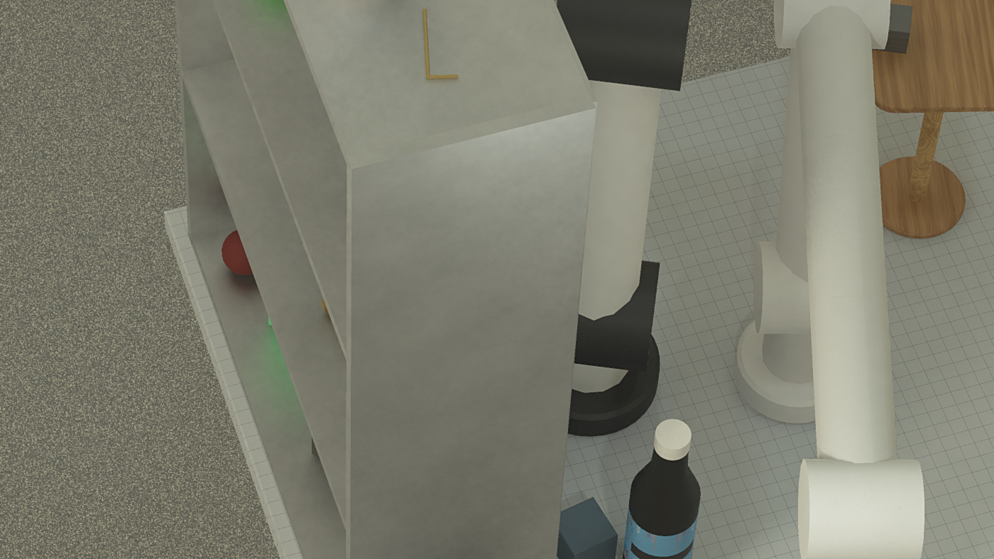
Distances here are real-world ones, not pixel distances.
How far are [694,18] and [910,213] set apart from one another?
1.355 metres

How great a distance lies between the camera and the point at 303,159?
9.969ft

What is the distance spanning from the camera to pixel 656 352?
3.526m

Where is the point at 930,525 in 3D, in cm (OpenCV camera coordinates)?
(38.6, 21.9, 347.2)

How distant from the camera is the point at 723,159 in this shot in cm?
369.3

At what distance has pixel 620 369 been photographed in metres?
3.447

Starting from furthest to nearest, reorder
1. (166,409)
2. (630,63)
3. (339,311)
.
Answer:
(166,409) > (630,63) > (339,311)

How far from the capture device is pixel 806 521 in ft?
9.912

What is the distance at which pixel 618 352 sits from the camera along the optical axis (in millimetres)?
3420

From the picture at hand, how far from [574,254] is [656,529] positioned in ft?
1.565

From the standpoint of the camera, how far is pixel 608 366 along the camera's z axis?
3.444 m

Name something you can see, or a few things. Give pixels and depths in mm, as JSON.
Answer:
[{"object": "block", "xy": [586, 533], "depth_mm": 3405}, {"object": "bottle", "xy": [664, 499], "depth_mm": 3290}]

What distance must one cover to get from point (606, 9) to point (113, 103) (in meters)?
1.823

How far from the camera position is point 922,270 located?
3.628 m

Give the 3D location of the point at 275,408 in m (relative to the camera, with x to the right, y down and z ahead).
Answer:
(-0.199, 0.116, 3.505)

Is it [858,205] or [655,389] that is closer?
[858,205]

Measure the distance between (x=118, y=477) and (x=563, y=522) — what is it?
125.6 cm

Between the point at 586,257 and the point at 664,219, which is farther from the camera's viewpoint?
the point at 664,219
